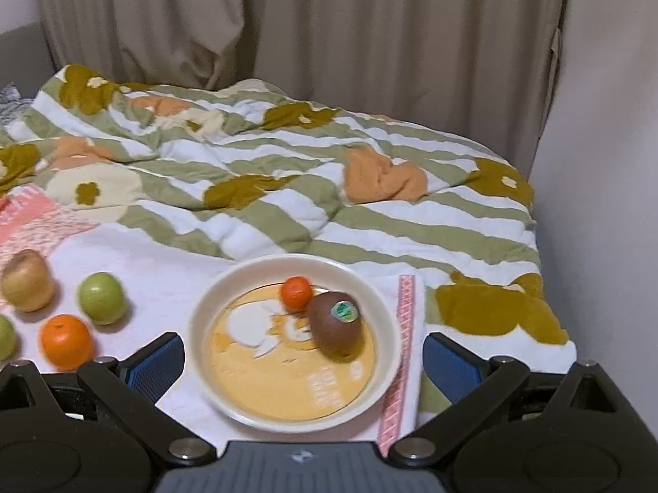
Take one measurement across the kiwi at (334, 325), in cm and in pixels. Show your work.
Actual size ≈ 4.7 cm
Opposite edges: (310, 329), (361, 322)
Size in pixels = √((361 - 310)² + (329 - 322)²) = 51 px
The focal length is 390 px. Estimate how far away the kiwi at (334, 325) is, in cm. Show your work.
Depth = focal length × actual size / size in pixels = 390 × 4.7 / 51 = 35.9 cm
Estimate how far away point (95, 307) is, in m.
0.347
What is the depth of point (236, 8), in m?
1.127
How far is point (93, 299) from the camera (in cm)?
34.8
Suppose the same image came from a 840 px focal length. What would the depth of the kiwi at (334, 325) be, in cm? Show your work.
Depth = focal length × actual size / size in pixels = 840 × 4.7 / 51 = 77.4 cm
